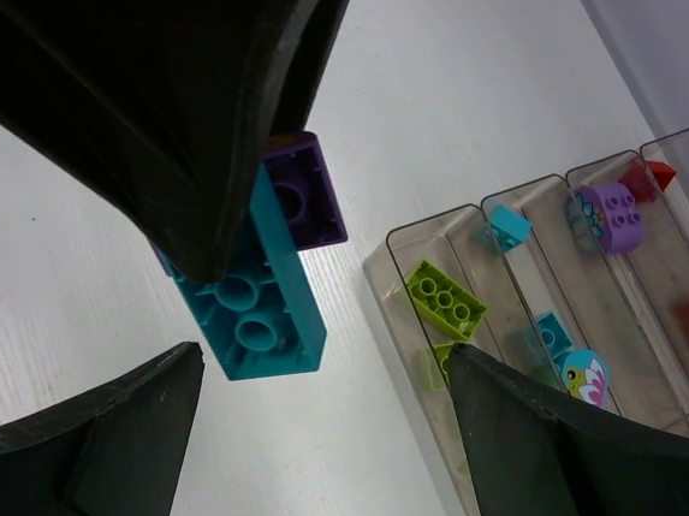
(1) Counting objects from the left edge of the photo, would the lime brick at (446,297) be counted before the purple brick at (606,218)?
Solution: yes
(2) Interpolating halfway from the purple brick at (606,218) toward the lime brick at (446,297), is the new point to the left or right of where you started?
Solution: left
